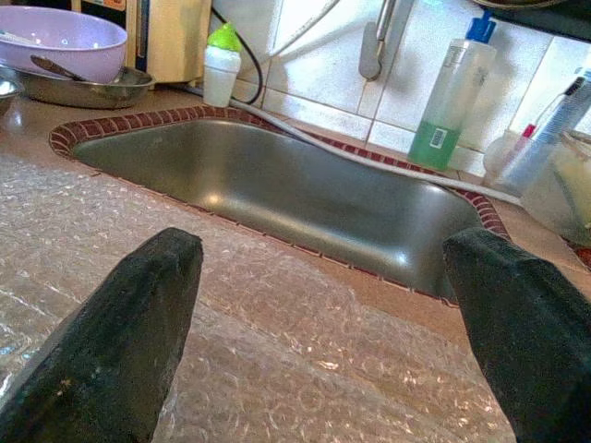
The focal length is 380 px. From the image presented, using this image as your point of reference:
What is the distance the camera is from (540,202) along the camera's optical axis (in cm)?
43.0

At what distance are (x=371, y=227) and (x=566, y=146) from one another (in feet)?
0.847

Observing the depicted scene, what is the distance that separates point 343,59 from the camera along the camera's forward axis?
0.587 metres

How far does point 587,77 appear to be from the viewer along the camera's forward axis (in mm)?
424

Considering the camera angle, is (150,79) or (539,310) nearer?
(539,310)

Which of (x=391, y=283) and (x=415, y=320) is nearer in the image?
(x=415, y=320)

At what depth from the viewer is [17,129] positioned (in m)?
0.306

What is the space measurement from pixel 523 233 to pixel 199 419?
0.378m

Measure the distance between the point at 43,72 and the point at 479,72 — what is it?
0.514 m

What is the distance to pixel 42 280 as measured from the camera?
0.520 feet

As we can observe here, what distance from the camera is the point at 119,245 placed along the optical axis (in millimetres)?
193

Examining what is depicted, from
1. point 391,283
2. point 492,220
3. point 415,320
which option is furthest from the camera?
point 492,220

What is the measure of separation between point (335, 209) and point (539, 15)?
0.366 meters

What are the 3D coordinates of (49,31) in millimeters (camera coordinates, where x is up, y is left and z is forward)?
(216, 292, 431)

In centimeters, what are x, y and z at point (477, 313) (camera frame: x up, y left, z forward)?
(-2.3, -4.3, 8.7)

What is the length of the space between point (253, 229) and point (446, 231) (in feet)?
1.092

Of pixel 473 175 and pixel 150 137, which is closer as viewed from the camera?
pixel 150 137

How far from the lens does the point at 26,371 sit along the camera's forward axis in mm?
51

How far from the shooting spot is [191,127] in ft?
1.709

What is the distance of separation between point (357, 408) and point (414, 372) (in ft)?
0.124

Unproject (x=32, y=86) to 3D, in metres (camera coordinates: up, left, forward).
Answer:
(0.129, 0.263, 0.364)

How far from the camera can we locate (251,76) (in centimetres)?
62.4

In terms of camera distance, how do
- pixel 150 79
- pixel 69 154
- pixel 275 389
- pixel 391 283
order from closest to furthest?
1. pixel 275 389
2. pixel 391 283
3. pixel 69 154
4. pixel 150 79
